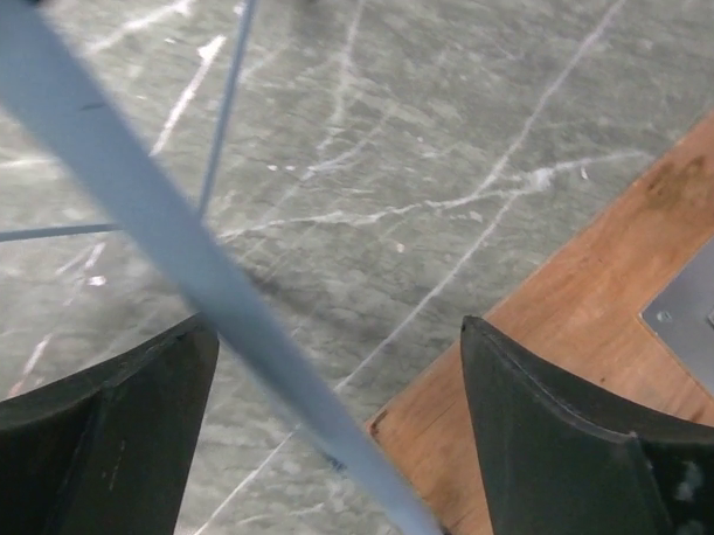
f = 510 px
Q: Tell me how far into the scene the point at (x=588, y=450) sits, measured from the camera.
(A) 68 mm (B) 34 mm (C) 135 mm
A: (A)
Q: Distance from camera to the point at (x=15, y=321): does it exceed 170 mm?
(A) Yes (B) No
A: (A)
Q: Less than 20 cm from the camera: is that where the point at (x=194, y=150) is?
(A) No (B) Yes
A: (A)
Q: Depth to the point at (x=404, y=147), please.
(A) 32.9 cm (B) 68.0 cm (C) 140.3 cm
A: (A)
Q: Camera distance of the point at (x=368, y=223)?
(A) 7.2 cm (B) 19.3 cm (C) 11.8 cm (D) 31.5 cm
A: (D)
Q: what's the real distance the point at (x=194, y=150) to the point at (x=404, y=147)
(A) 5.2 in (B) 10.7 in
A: (A)
